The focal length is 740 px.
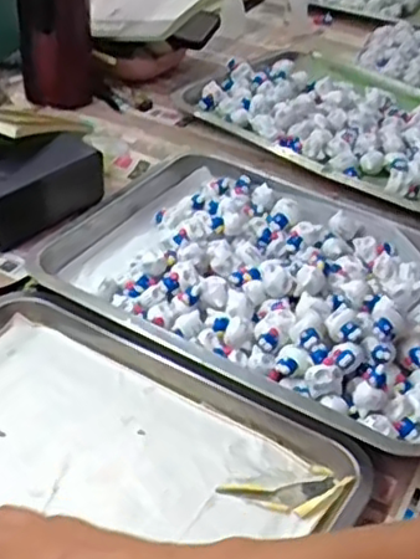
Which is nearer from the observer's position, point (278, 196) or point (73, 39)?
point (278, 196)

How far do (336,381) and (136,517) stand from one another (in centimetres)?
16.8

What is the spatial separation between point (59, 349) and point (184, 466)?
140mm

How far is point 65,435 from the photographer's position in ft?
1.616

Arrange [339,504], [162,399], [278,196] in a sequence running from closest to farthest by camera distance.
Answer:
1. [339,504]
2. [162,399]
3. [278,196]

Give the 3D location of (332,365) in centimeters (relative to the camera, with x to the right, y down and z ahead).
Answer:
(8.4, 6.0, 50.8)

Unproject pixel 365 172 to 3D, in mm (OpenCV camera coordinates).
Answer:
(153, -104, 745)

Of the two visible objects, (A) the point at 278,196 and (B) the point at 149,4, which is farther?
(B) the point at 149,4

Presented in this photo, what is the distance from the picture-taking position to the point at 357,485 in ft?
1.508

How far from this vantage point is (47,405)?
1.677 ft

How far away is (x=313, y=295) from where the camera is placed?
0.566 metres

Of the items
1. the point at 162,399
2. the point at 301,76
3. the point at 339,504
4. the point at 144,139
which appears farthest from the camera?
the point at 301,76

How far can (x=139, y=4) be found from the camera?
891 millimetres

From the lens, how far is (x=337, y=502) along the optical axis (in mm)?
461

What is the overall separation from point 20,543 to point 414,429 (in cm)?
29.7

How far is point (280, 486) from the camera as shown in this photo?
18.54 inches

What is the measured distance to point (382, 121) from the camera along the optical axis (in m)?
0.790

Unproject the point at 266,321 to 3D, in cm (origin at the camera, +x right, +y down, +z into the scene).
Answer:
(4.1, 3.1, 54.1)

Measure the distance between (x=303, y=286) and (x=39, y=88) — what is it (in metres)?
0.410

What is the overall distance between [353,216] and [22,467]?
361 millimetres

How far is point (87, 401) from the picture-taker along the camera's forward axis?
517mm

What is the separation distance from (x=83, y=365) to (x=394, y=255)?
11.30 inches

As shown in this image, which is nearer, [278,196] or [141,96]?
[278,196]
